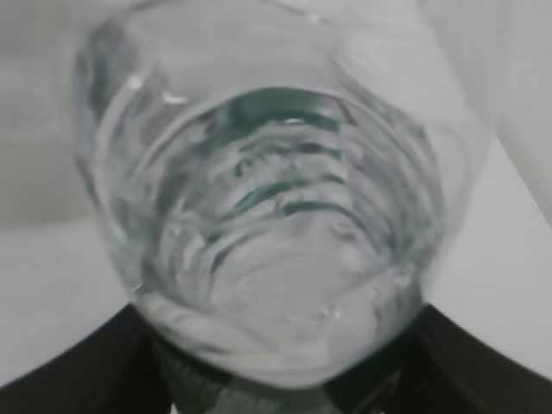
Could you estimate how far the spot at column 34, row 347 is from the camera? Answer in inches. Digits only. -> 7.0
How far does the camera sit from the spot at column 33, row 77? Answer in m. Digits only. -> 0.232
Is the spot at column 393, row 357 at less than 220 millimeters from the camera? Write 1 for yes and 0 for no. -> 1
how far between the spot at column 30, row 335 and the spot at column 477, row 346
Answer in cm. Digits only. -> 17.6
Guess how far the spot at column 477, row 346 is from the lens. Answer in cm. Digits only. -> 7.9
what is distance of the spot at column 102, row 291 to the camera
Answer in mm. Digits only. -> 199
